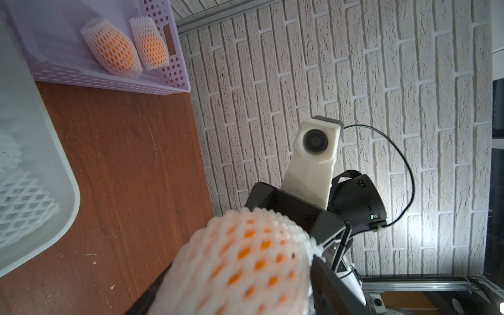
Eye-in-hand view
The side of the gripper that the white basket located at [48, 22] is on is the left.
In the wrist camera image, the vertical offset of the white basket located at [48, 22] from the gripper's pointing line is 14.3 centimetres up.
The white basket located at [48, 22] appears at a camera distance of 25.8 centimetres.
